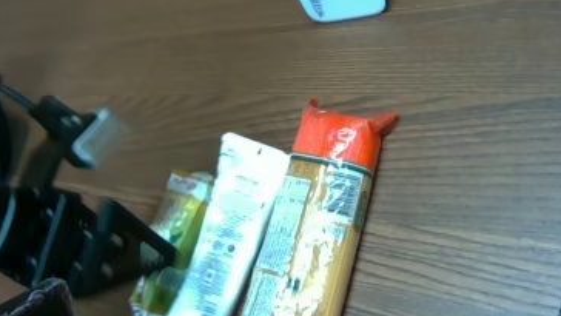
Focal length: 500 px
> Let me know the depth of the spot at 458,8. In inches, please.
18.4 inches
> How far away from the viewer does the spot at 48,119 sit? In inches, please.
15.0 inches
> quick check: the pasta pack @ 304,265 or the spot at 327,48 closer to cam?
the pasta pack @ 304,265
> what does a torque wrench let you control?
how tightly a bolt is turned
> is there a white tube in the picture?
yes, there is
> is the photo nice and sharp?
no, it's a bit blurry
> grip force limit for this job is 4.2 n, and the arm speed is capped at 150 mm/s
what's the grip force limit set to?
the grip force limit is 4.2 n.
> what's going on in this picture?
a black gripper is next to a few packaged items, including a white tube and a clear pack with a red end, lying on a dark wood-grain surface.
